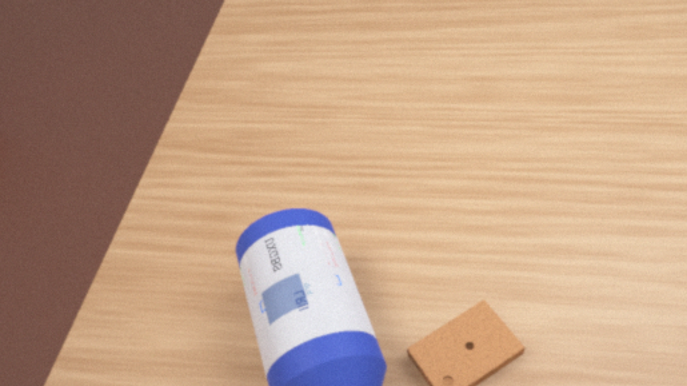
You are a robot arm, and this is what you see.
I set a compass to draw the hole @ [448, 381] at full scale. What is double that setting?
0.007 meters

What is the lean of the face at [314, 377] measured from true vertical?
55°

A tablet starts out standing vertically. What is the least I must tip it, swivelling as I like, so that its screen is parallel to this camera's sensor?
50°

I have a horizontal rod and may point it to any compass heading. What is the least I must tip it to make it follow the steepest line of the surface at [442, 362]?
0°

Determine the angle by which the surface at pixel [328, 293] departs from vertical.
61°

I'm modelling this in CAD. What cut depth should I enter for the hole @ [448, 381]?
0.003 meters

